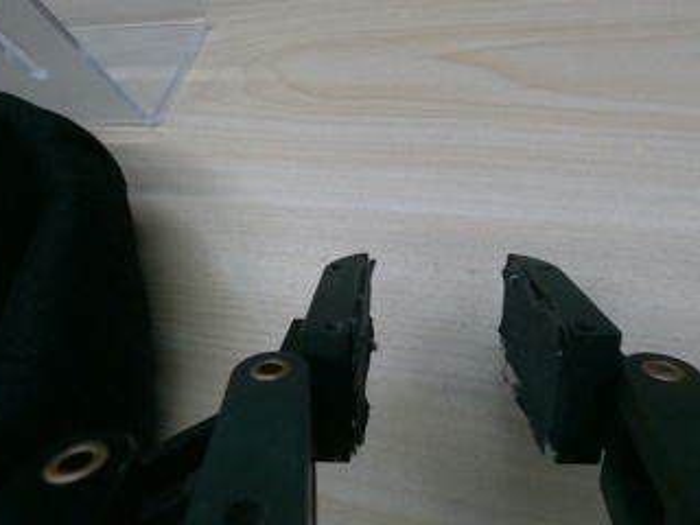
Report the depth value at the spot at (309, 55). About 0.20 metres from the camera.
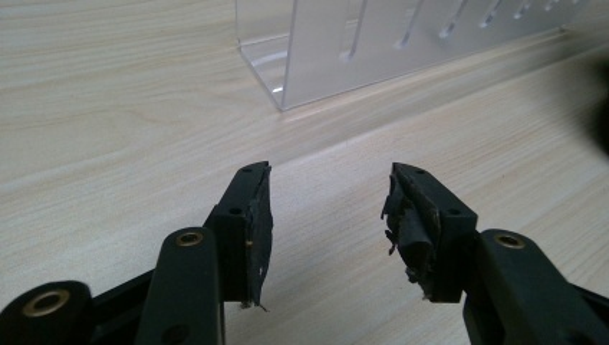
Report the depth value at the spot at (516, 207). About 0.18 metres from the camera.
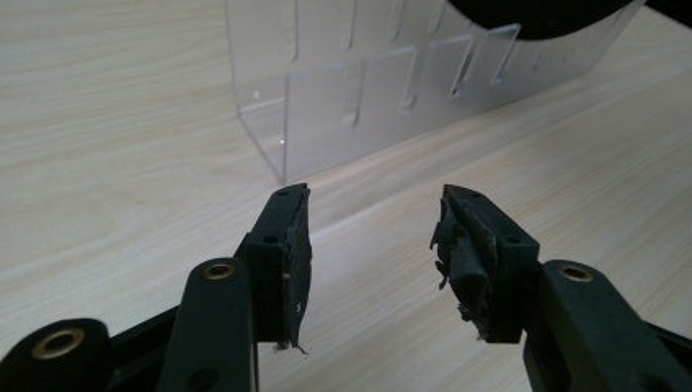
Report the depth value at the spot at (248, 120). About 0.23 metres from the camera.
